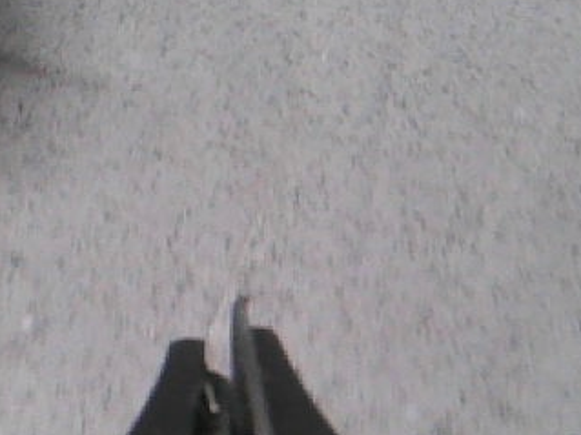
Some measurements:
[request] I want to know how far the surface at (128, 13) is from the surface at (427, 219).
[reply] ~18.8 cm
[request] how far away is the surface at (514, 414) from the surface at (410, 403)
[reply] ~3.4 cm
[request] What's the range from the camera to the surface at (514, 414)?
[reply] ~30.9 cm
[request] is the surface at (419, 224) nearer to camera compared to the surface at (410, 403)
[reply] No
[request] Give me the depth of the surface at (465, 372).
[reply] ~31.8 cm
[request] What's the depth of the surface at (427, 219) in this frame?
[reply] ~36.4 cm
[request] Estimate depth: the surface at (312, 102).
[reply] ~40.7 cm
